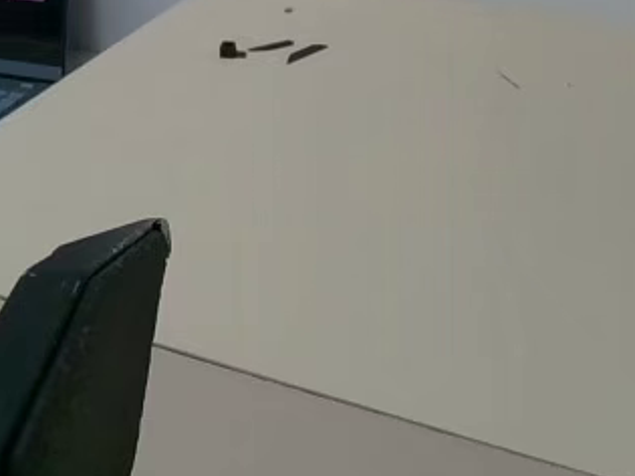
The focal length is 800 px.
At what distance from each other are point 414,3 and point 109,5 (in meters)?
0.267

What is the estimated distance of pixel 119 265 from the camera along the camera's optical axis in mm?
84

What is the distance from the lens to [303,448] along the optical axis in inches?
9.59

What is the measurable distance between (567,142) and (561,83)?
8.4cm

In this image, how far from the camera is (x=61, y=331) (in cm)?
7.2

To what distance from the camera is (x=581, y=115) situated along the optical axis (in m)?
0.457

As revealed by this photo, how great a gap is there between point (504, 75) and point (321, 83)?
0.400 ft

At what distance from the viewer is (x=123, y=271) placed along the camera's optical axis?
8.5 cm

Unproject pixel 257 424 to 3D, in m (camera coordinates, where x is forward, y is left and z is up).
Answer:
(0.249, 0.018, -0.057)

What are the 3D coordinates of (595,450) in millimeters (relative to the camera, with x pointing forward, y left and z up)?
(247, -86, -66)

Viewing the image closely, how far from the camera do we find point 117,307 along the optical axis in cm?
8.3

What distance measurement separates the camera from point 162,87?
0.455 m

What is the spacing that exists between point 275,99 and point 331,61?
70 mm

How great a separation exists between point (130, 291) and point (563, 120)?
406 millimetres

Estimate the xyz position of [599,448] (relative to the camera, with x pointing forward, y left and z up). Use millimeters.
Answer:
(248, -88, -65)

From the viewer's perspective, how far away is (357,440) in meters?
0.248

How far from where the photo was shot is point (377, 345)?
0.916 feet

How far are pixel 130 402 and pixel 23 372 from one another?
0.074 ft
